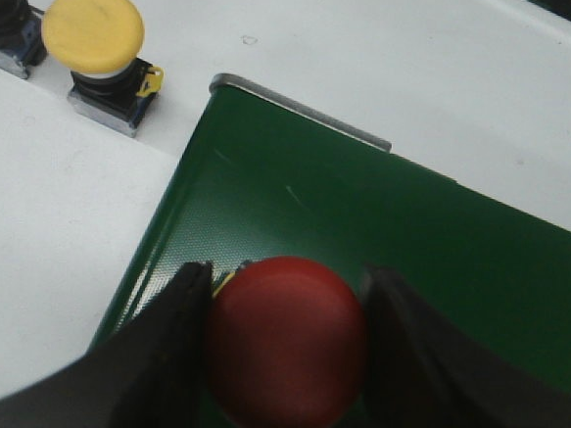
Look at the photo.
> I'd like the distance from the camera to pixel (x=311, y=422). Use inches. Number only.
4.0
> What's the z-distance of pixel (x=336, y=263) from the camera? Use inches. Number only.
7.5
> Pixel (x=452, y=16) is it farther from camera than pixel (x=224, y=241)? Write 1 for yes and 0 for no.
1
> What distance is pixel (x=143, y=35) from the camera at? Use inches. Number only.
7.6
